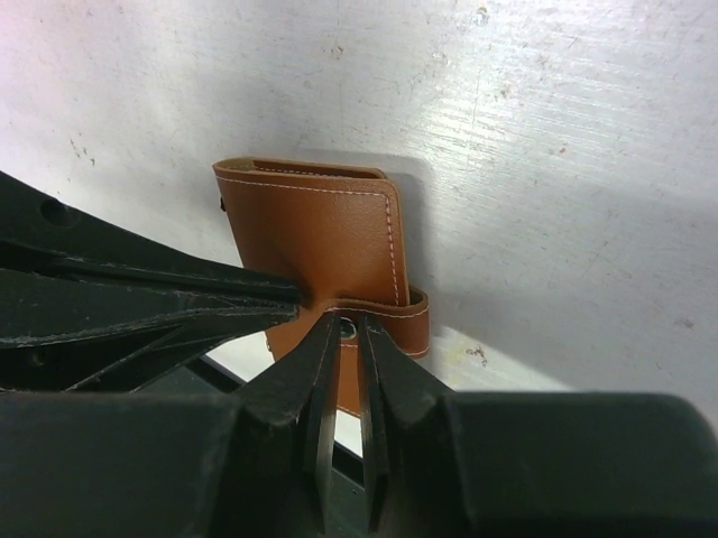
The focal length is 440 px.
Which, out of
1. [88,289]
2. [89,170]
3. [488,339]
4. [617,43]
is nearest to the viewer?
[617,43]

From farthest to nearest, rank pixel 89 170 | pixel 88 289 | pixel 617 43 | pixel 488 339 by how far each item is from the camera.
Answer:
pixel 89 170, pixel 488 339, pixel 88 289, pixel 617 43

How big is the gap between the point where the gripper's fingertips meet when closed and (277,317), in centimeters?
2.6

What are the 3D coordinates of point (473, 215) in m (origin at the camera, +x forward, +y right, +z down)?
(0.126, 0.033, -0.015)

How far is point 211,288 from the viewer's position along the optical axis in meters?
0.141

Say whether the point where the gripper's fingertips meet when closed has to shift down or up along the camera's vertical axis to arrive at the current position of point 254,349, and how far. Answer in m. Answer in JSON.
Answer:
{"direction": "down", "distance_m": 0.026}

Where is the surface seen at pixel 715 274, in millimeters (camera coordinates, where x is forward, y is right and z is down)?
(98, 80, 1)

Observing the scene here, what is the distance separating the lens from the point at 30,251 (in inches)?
4.30

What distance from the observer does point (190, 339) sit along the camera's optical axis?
15.8 cm

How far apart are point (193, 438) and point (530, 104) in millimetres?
103

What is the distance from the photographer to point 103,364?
138 millimetres

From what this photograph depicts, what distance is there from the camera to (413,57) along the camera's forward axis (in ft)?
0.375

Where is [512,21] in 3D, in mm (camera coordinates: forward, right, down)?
(97, 35, -55)

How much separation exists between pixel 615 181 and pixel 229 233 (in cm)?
15.5

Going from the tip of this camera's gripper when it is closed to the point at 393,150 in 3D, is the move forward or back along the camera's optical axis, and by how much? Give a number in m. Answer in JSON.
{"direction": "back", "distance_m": 0.018}

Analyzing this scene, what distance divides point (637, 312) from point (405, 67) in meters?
0.088

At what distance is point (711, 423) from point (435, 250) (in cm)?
8.6

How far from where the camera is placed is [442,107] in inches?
4.56

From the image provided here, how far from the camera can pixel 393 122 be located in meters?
0.126

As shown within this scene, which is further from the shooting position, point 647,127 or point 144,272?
point 144,272

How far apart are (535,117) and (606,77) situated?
1.6 centimetres

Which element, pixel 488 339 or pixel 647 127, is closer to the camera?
pixel 647 127

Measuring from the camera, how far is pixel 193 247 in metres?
0.226

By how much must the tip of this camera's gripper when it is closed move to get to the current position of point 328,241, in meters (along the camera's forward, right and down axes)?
(-0.003, -0.007, -0.027)

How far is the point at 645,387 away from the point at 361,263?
0.088 m

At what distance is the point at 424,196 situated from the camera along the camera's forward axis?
0.132m
